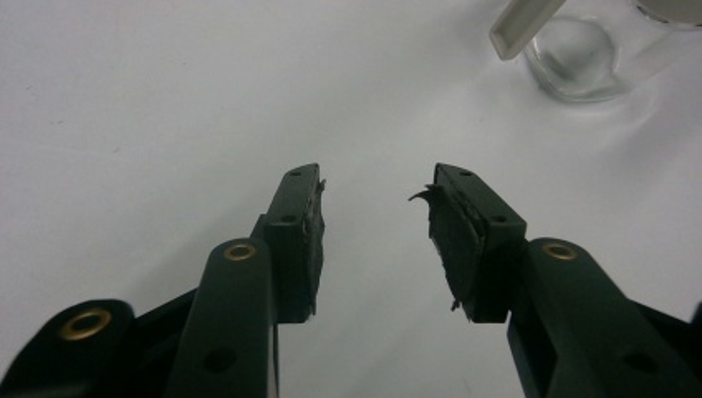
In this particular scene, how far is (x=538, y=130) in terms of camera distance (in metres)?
0.22

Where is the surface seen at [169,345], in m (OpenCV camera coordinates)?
(-0.032, 0.026, 0.064)

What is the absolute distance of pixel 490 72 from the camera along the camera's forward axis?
226 millimetres

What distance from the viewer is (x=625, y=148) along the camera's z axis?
22.2cm

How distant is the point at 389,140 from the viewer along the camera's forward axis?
198 mm

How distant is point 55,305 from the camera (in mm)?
147

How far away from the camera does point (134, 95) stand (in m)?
0.18

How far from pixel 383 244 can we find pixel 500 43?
0.436ft

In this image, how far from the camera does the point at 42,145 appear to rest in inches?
6.62

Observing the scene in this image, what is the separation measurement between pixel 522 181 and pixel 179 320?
189 mm

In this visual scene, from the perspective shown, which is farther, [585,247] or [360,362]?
[585,247]

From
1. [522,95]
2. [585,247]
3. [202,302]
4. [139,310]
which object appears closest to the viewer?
[202,302]

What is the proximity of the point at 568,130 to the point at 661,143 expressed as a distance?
65mm

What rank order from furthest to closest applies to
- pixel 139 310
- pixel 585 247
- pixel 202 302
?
pixel 585 247 > pixel 139 310 > pixel 202 302

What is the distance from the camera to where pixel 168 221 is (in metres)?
0.17

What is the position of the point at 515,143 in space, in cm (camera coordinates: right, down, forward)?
(9.7, -3.3, 21.0)

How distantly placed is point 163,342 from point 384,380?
0.381ft

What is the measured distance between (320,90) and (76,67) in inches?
4.96

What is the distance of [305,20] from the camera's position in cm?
21.7

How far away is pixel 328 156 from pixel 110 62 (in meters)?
0.13

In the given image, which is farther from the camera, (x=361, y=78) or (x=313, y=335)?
(x=361, y=78)

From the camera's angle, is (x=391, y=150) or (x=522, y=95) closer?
(x=391, y=150)

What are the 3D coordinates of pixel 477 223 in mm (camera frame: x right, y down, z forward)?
(28, 5, 81)
